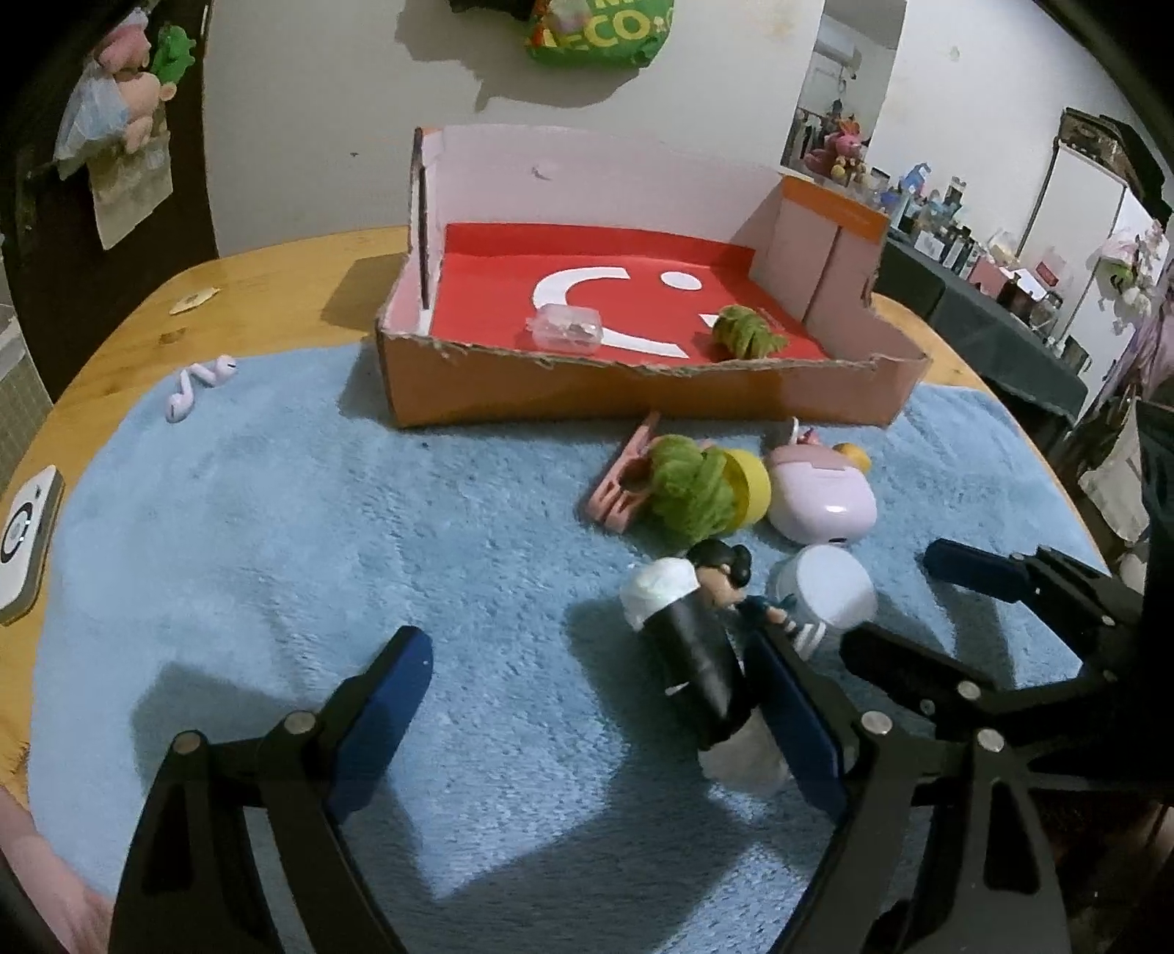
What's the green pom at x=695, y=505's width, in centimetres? 3 centimetres
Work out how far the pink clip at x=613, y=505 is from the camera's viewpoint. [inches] 6 inches
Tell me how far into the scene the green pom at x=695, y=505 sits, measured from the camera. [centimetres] 14 centimetres
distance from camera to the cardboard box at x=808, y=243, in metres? 0.28 metres
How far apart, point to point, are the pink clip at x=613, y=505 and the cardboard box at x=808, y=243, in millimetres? 293 millimetres
